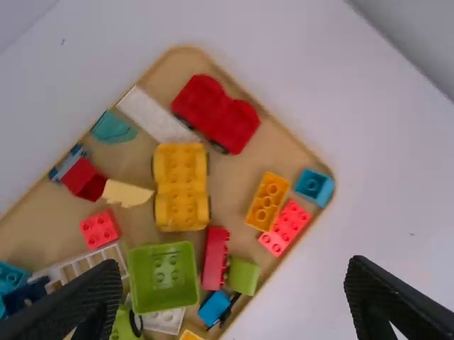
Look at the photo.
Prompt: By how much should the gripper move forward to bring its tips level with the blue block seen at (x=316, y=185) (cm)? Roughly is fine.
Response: 21

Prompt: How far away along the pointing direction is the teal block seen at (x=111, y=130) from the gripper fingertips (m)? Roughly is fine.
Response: 0.21

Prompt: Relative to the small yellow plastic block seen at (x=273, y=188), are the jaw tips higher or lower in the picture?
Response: lower

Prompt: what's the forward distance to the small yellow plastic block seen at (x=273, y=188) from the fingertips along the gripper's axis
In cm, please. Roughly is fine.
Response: 21

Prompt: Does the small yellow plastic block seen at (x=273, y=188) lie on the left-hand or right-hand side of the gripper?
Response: right

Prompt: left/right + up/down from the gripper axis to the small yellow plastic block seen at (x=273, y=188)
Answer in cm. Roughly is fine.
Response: 5 right / 8 down

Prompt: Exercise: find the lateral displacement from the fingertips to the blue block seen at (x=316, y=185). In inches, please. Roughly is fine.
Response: 4 right

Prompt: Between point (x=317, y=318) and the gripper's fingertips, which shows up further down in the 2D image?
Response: point (x=317, y=318)

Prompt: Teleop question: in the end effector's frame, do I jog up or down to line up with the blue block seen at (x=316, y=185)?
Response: down

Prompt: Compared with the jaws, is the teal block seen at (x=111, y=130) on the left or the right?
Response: left

